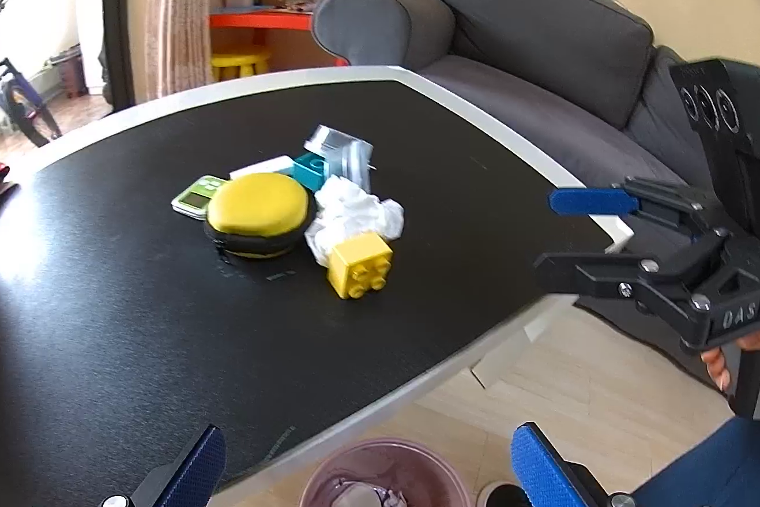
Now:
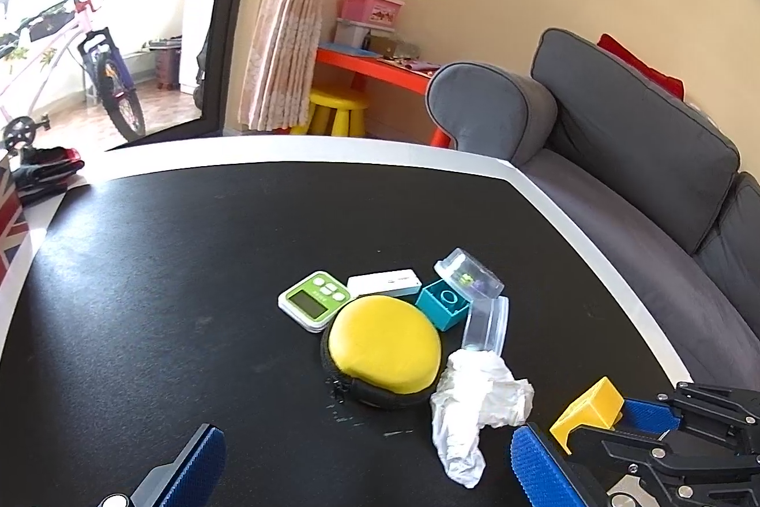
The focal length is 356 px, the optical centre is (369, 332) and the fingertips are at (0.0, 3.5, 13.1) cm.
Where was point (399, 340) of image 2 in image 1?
[265, 196]
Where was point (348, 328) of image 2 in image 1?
[220, 200]
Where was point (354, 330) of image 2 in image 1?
[225, 200]
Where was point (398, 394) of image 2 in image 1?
[269, 237]
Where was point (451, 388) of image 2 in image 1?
[319, 220]
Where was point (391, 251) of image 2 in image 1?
[272, 149]
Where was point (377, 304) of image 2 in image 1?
[245, 178]
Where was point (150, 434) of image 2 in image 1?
[79, 332]
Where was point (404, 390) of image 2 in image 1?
[273, 232]
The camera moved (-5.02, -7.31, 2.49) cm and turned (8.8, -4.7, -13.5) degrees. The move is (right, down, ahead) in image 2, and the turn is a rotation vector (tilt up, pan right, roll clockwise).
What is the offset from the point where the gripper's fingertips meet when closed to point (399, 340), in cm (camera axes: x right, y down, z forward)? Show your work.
In image 1: (265, 196)
Lens distortion: too large to triangulate
Estimated depth ≈ 21.3 cm
Right of the camera = (x - centre x) × depth / focal length = (399 - 369) × 21.3 / 356 = 1.8 cm
Down from the camera = (y - centre y) × depth / focal length = (340 - 332) × 21.3 / 356 = 0.5 cm
Offset = (right, down, depth) - fingertips = (1.8, 0.5, 21.3) - (0.0, 3.5, 13.1) = (1.8, -3.0, 8.2) cm
Between the fingers? no
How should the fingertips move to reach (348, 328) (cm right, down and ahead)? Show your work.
In image 1: (220, 200)
Lens distortion: too large to triangulate
Estimated depth ≈ 20.9 cm
Right of the camera = (x - centre x) × depth / focal length = (348 - 369) × 20.9 / 356 = -1.2 cm
Down from the camera = (y - centre y) × depth / focal length = (328 - 332) × 20.9 / 356 = -0.2 cm
Offset = (right, down, depth) - fingertips = (-1.2, -0.2, 20.9) - (0.0, 3.5, 13.1) = (-1.2, -3.7, 7.8) cm
Between the fingers? no
